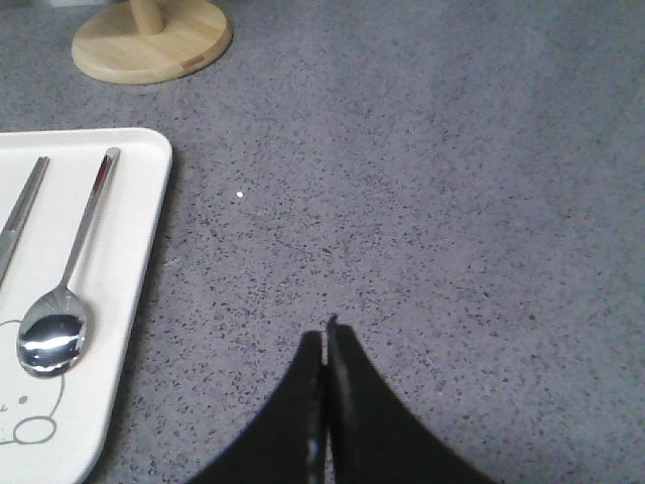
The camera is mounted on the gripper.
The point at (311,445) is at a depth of 0.070 m.
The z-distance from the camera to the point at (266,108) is 0.420 m.
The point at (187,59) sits 0.449 m from the camera.
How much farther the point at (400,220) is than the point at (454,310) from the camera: 0.047 m.
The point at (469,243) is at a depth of 0.318 m.
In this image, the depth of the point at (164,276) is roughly 0.308 m.
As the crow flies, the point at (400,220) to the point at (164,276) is 0.156 m.
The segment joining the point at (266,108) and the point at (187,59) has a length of 0.094 m.
